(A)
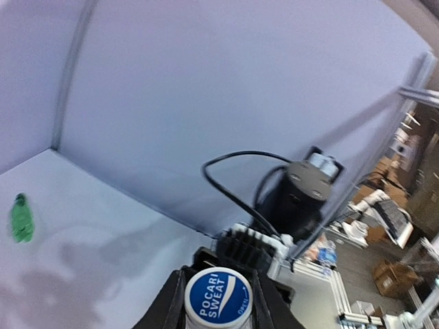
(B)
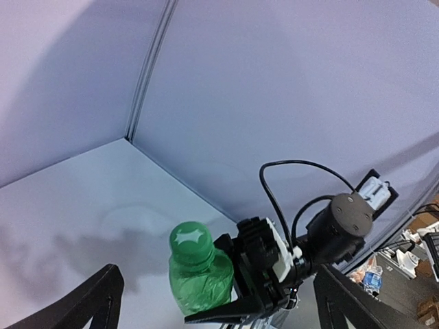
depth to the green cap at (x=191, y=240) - 6 inches
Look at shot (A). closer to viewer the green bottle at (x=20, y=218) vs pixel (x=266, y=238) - pixel (x=266, y=238)
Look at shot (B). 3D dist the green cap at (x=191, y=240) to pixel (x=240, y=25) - 26 inches
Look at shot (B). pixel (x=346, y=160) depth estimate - 24 inches
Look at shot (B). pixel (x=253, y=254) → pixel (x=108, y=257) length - 19 inches
